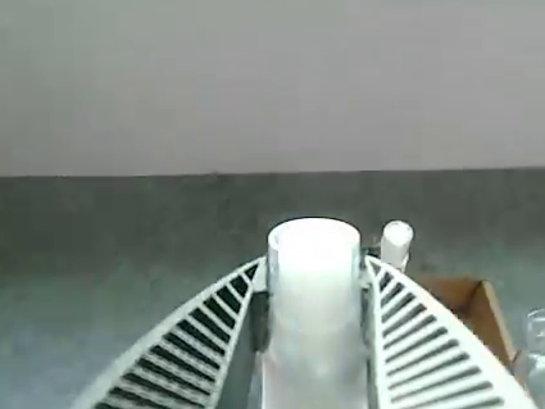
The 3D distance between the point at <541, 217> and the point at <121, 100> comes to 16 inches.
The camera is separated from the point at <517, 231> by 21 inches.
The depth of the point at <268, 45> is 19 inches.
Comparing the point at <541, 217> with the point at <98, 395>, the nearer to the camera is the point at <98, 395>.
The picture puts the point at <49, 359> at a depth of 18 inches.
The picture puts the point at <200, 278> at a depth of 20 inches.
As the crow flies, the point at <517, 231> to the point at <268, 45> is 12 inches.
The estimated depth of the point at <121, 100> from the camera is 20 inches.
